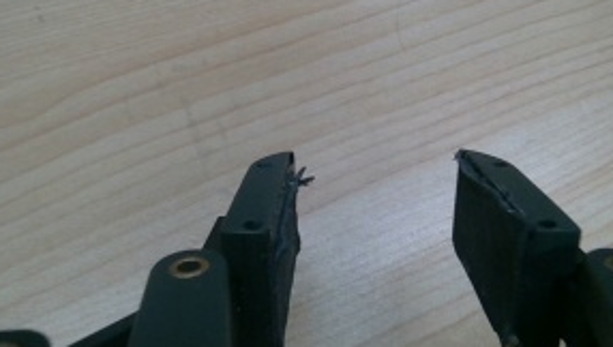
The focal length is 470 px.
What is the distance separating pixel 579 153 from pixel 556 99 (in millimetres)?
22

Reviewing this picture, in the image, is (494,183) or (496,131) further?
(496,131)

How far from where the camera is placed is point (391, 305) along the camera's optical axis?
0.133m

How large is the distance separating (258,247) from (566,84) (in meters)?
0.145

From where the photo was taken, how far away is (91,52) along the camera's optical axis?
0.173m

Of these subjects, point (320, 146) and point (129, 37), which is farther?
point (129, 37)

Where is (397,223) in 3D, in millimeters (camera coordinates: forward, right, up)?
(144, 28, -16)

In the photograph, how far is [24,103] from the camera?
16.4 centimetres

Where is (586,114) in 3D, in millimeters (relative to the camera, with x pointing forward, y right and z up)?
(160, 100, 21)

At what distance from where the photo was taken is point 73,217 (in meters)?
0.146

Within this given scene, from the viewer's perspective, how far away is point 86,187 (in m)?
0.151

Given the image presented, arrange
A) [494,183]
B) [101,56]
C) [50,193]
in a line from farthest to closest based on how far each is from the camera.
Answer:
[101,56]
[50,193]
[494,183]

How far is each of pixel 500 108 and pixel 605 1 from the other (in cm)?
7.5

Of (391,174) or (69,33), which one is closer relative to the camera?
(391,174)

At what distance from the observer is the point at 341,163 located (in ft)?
0.501

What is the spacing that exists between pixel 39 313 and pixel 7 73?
3.50 inches

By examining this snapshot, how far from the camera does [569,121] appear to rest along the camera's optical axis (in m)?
0.158

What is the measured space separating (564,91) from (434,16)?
0.185ft

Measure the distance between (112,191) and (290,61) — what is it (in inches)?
2.98

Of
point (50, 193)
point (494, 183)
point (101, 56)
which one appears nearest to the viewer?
point (494, 183)

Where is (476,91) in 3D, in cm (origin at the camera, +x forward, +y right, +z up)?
(16.4, 6.2, 3.0)

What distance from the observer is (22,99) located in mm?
165

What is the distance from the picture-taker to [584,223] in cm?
14.2
